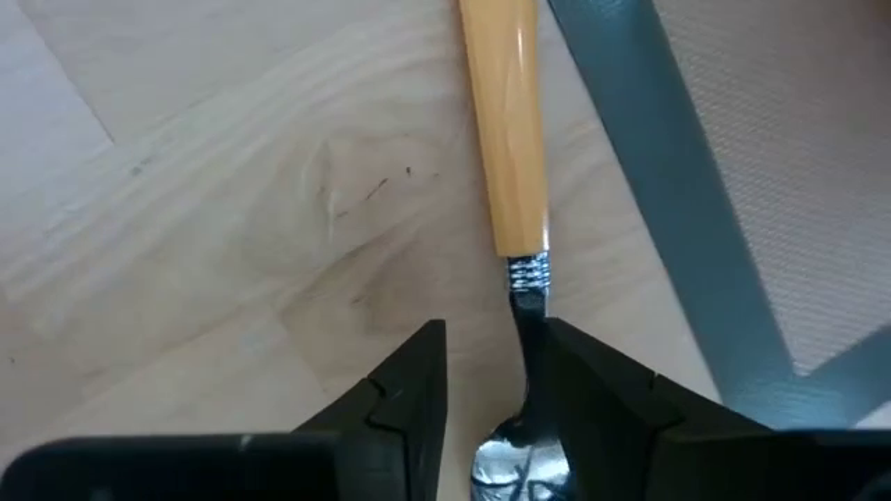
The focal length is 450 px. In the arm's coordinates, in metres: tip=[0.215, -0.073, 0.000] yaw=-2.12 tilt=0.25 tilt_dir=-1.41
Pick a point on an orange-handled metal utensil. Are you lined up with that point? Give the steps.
Orange-handled metal utensil: pixel (508, 153)
Spot straight below the gripper: (480, 320)
Offset right in the picture ≈ 0.005 m
Offset up in the picture ≈ 0.043 m
Picture right, in the arm's axes = (cos(yaw), sin(yaw)) = (cos(-2.12), sin(-2.12)) = (-0.522, -0.853)
Picture up, in the arm's axes = (-sin(yaw), cos(yaw)) = (0.853, -0.522)
Move = offset right × picture right + offset up × picture up = 0.005 × (-0.522, -0.853) + 0.043 × (0.853, -0.522) = (0.034, -0.027) m
Goal = tip + move = (0.215, -0.073) + (0.034, -0.027) = (0.249, -0.100) m
Length of the move = √(0.034² + (-0.027)²) = 0.043 m
Lined up (within 0.02 m)? 0.043 ≥ 0.02, so no
